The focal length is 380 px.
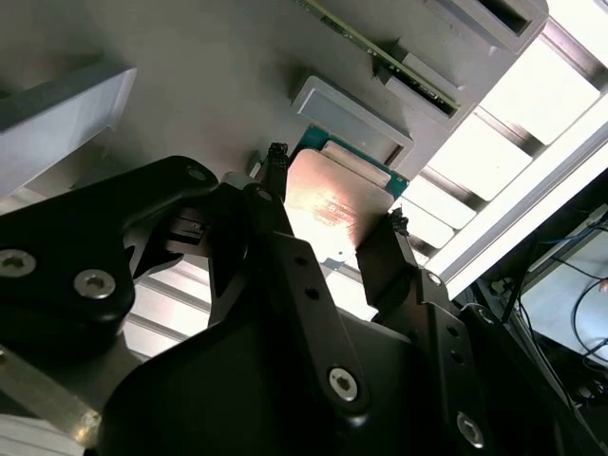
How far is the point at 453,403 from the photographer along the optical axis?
0.070m

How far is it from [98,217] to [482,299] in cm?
118.3

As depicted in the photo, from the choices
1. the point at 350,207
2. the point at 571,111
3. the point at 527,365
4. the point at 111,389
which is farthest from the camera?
the point at 571,111

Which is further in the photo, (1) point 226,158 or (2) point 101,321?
(1) point 226,158

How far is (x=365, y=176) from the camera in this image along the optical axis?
5.48 inches

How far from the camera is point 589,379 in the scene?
1535 mm

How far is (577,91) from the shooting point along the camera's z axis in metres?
0.177

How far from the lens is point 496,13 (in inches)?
5.40

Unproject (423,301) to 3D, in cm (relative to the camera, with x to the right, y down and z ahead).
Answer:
(3.3, 2.1, 10.4)

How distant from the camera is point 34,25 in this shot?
16.1 centimetres

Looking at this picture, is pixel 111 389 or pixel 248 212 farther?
pixel 248 212

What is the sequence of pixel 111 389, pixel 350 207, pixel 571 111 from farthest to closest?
pixel 571 111 > pixel 350 207 > pixel 111 389

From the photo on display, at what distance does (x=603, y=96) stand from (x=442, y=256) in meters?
0.114

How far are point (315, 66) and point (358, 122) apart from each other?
0.031m

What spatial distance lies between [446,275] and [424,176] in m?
0.075

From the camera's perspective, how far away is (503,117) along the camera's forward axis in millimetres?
184

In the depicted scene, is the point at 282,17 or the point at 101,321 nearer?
the point at 101,321

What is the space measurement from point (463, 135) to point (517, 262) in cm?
120.3

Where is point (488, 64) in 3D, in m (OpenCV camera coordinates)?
(0.082, -0.071, 0.164)

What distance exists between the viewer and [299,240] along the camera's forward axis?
0.094 meters

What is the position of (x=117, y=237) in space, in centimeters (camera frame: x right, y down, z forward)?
(-3.7, 0.2, 7.5)

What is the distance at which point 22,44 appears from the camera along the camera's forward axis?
165 mm
